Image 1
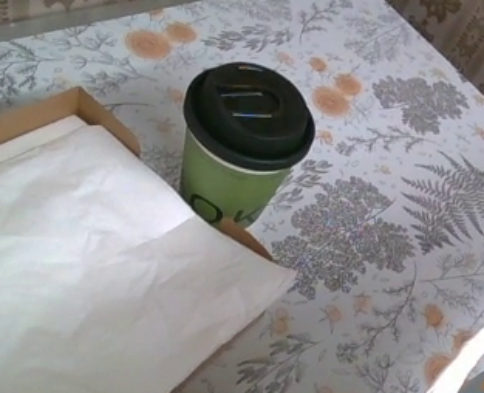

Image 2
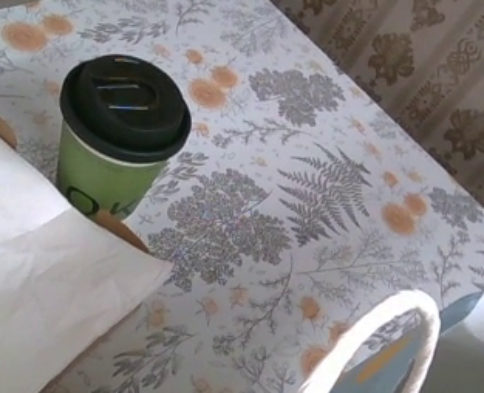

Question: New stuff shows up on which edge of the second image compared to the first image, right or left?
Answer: right

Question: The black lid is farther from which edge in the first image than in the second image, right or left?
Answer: left

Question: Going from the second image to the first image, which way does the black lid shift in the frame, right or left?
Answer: right

